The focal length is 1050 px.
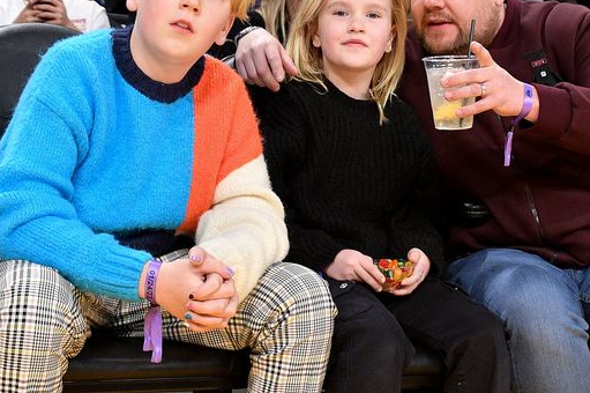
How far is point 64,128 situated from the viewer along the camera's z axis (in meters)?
1.80

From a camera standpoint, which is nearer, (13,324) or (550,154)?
(13,324)

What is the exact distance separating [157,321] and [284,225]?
341mm

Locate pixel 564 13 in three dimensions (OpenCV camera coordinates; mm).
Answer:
(614, -417, 2398)

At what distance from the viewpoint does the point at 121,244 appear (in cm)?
185

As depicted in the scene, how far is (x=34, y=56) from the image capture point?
232 cm

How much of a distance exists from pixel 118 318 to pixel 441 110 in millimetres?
685

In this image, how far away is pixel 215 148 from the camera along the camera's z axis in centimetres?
196

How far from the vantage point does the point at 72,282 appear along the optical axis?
1734mm

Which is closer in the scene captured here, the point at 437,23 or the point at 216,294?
the point at 216,294

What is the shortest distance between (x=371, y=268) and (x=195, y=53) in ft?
1.70

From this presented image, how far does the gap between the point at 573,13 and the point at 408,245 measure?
2.27 feet

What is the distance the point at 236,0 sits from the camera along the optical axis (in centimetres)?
202

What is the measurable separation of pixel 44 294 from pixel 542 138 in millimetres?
1064

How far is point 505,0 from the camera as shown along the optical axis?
2.42 m

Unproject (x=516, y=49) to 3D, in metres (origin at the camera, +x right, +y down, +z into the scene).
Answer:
(0.50, -0.33, 2.39)

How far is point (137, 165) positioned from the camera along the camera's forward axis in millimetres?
1885

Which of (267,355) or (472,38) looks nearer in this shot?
(267,355)

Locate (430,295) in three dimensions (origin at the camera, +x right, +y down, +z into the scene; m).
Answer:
(0.27, 0.20, 2.07)

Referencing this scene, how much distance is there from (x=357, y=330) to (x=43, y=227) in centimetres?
56

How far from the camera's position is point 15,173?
5.72 feet
